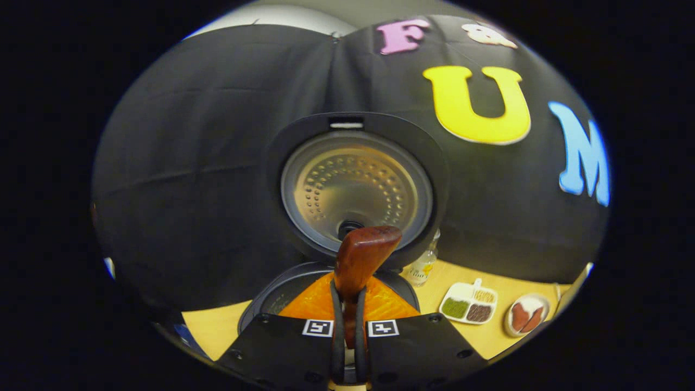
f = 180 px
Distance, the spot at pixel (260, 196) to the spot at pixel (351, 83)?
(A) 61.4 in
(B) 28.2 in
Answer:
(B) 28.2 in
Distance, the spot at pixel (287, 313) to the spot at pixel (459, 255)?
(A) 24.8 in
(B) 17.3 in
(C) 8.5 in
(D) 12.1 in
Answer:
(A) 24.8 in
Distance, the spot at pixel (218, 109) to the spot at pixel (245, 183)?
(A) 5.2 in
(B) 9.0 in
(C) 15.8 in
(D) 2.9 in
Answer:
(C) 15.8 in
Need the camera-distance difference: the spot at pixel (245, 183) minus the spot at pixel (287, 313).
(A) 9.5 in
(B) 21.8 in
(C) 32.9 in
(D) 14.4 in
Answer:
(B) 21.8 in
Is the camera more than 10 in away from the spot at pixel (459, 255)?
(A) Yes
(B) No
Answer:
(A) Yes
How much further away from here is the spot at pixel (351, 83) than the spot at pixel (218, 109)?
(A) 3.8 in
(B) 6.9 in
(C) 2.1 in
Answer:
(B) 6.9 in
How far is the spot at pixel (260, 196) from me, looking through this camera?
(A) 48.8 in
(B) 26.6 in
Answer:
(B) 26.6 in
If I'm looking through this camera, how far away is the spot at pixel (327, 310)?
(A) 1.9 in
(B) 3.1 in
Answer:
(B) 3.1 in
